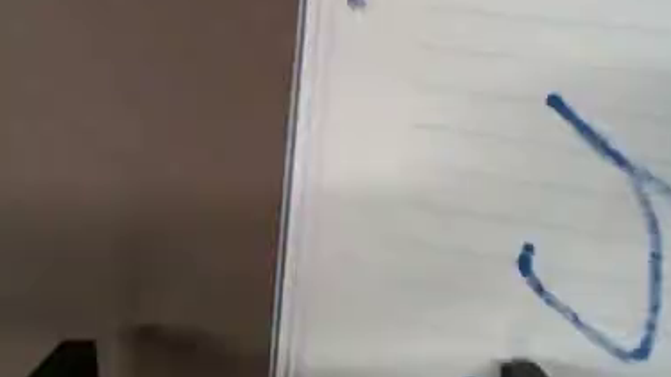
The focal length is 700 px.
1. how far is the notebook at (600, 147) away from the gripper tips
~0.078 meters
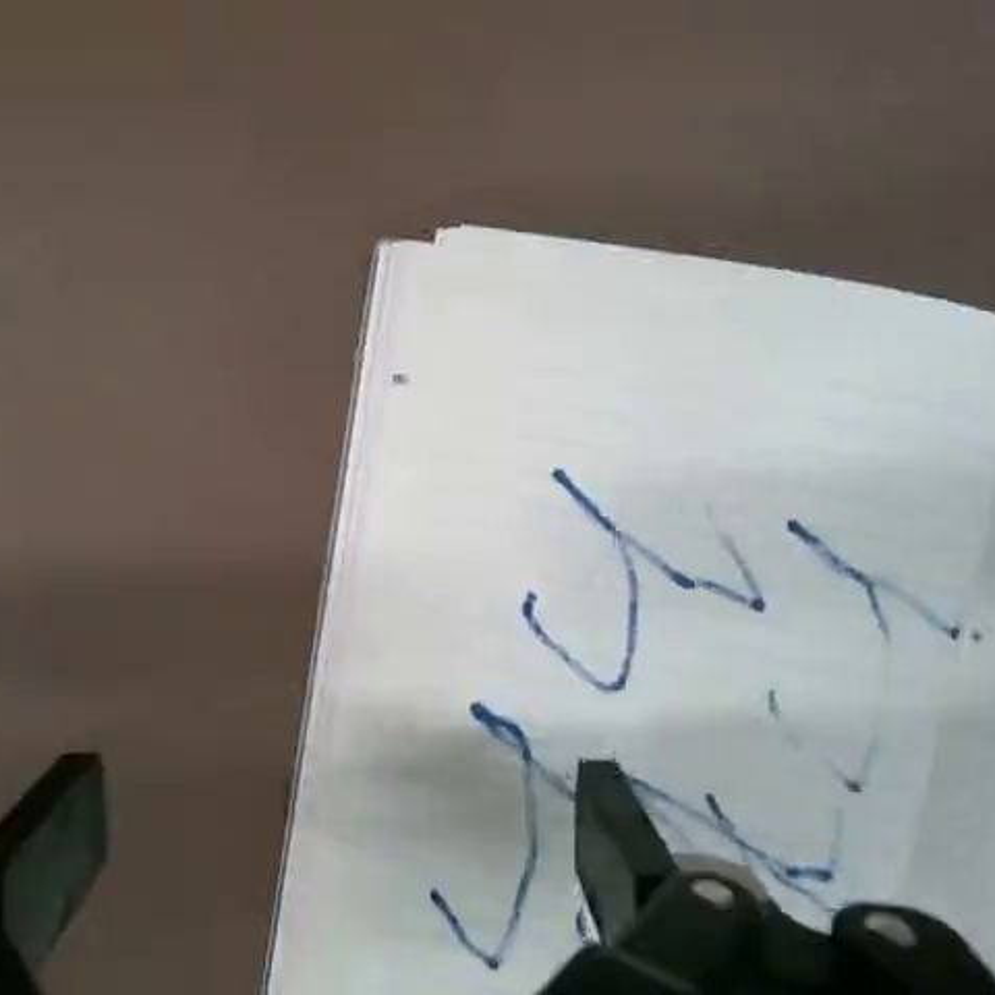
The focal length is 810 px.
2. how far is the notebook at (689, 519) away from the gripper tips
~0.099 meters
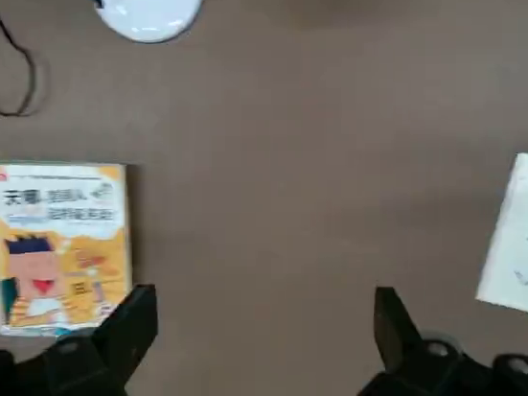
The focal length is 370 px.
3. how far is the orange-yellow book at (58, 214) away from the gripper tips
~0.437 meters
